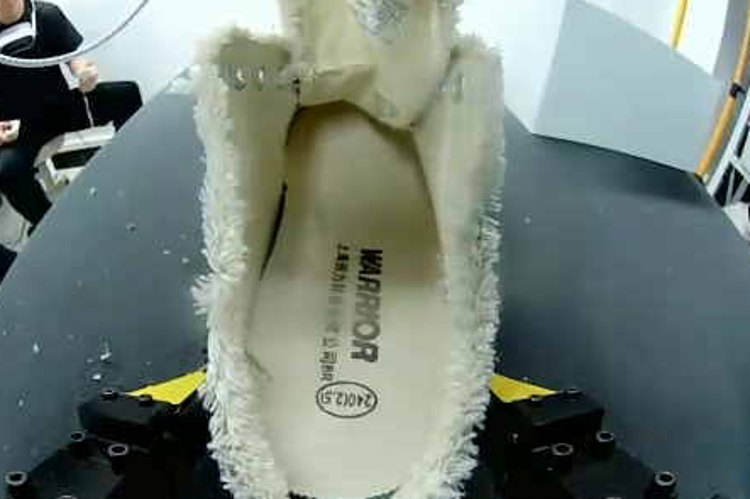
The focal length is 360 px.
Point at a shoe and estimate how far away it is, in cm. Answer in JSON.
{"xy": [351, 131], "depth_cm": 14.1}
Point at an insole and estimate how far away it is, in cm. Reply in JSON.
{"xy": [351, 325], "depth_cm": 10.8}
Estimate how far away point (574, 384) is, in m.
0.12
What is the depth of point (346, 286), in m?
0.12
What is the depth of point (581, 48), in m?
0.23
